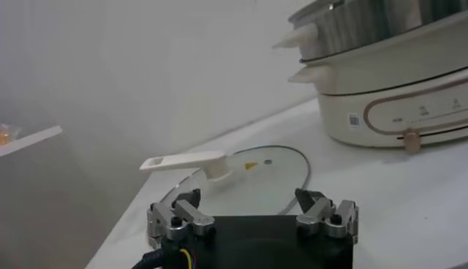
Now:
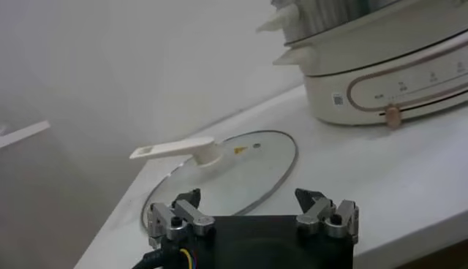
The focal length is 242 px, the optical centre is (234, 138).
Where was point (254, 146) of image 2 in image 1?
[265, 162]
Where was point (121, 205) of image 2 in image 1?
[128, 214]
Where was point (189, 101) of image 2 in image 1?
[199, 111]
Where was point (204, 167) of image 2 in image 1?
[214, 181]
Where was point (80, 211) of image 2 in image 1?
[85, 215]
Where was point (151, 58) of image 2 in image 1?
[164, 67]
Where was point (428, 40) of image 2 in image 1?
[452, 66]
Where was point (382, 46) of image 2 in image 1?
[402, 70]
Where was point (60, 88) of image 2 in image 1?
[74, 93]
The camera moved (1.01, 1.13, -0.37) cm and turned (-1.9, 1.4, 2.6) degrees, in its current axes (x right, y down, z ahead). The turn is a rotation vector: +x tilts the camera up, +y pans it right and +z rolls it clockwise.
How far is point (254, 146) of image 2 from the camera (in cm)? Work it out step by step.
Match in image 1: (265, 162)
Lens distortion: small
Corrected for the turn = (265, 162) rotated by (1.9, -1.4, -2.6) degrees = (260, 153)
Shift in y = 153 - 146 = 7 px, too small to triangulate
Depth by eye ≈ 44.1 cm
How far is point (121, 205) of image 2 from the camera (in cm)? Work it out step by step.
Match in image 1: (128, 214)
Lens distortion: small
Corrected for the turn = (128, 214) rotated by (1.9, -1.4, -2.6) degrees = (125, 211)
Shift in y = 211 - 205 = 6 px, too small to triangulate
Depth by eye ≈ 49.9 cm
